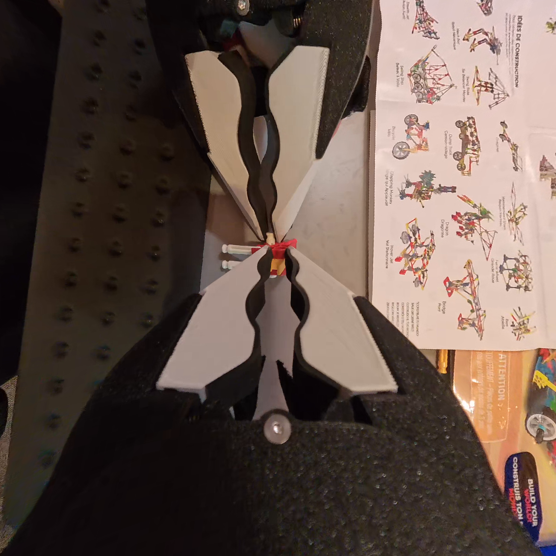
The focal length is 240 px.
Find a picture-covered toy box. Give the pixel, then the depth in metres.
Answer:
[505,423], 0.186 metres

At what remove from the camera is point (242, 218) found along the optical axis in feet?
0.59

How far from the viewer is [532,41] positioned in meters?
0.21

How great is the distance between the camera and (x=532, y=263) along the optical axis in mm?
192

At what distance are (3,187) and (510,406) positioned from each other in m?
0.39

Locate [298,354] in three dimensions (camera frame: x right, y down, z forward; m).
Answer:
(0.006, 0.023, 0.073)

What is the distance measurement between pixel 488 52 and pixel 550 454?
33.6 centimetres

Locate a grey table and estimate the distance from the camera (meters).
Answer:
(334, 205), 0.189 meters

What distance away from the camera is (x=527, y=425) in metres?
0.20

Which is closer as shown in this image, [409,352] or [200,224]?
[409,352]

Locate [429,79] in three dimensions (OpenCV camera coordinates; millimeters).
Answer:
(120, -157, 187)

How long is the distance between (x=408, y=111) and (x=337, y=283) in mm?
173

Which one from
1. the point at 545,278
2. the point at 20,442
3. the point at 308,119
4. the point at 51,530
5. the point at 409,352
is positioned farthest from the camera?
the point at 545,278

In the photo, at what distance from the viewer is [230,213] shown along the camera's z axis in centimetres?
18.0

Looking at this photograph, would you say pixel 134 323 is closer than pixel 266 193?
Yes

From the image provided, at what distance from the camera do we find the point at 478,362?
0.19m

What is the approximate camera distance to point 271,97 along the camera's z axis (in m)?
0.11

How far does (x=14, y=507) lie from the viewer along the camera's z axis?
0.15 meters

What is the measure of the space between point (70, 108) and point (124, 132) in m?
0.03

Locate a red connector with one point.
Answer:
[278,252]
